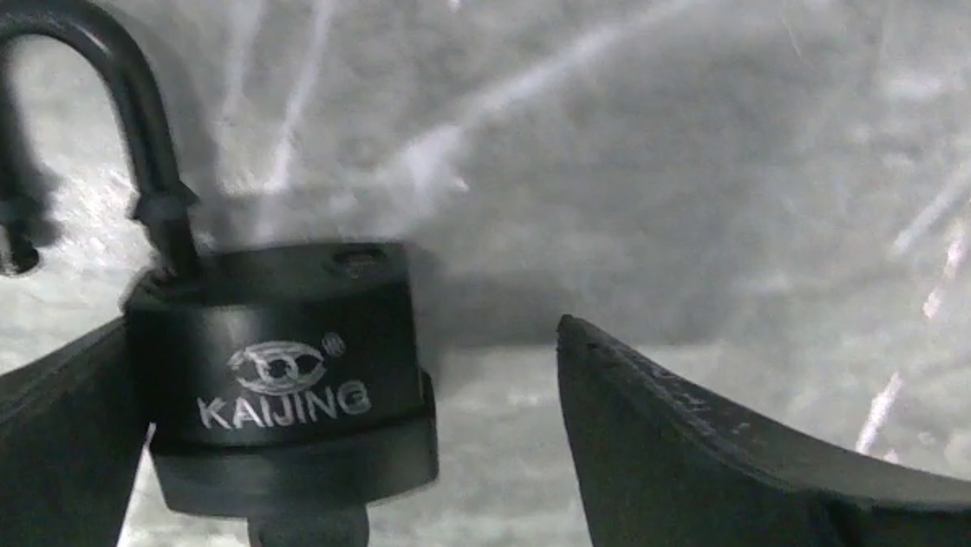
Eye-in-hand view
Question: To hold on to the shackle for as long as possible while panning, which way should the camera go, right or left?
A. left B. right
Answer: A

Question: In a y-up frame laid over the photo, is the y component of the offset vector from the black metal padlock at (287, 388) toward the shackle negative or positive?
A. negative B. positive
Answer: B

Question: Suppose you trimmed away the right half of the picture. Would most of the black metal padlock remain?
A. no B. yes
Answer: B

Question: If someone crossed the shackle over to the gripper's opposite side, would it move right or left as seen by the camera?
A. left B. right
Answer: B

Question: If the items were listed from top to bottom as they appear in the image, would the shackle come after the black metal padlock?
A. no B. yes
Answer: A

